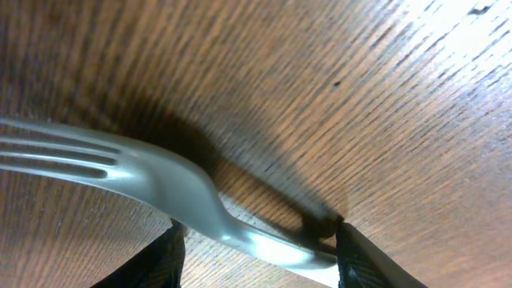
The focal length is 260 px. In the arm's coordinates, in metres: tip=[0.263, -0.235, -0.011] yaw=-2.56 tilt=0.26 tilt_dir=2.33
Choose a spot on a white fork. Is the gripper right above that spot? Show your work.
White fork: at (110, 162)
Where the gripper would land: (253, 238)
Error right in the picture ≈ -0.038 m
Error up in the picture ≈ 0.038 m
Picture right, in the arm's axes = (cos(yaw), sin(yaw)) = (cos(-2.56), sin(-2.56)) = (-0.836, -0.549)
Picture up, in the arm's axes = (-sin(yaw), cos(yaw)) = (0.549, -0.836)
Move = error right · picture right + error up · picture up = -0.038 · (-0.836, -0.549) + 0.038 · (0.549, -0.836) = (0.053, -0.011) m
Target = tip + move = (0.263, -0.235) + (0.053, -0.011) = (0.316, -0.246) m
Length of the move = √(0.053² + (-0.011)²) = 0.054 m
Lined up (within 0.02 m)? 0.054 ≥ 0.02, so no
